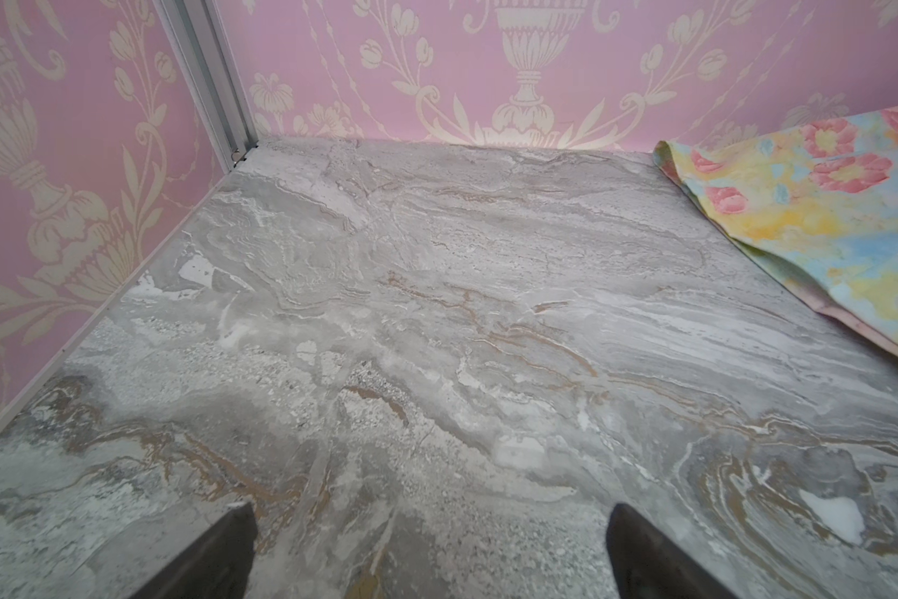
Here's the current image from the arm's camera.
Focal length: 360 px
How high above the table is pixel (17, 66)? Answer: 96 millimetres
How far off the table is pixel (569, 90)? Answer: 37 millimetres
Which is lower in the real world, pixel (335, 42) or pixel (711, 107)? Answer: pixel (711, 107)
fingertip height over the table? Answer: 59 millimetres
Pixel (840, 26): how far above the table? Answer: 89 millimetres
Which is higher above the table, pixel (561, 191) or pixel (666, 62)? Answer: pixel (666, 62)
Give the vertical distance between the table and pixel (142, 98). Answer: 52 millimetres
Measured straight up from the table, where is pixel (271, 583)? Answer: 0 millimetres
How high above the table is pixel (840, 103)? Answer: 34 millimetres
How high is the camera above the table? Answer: 162 millimetres
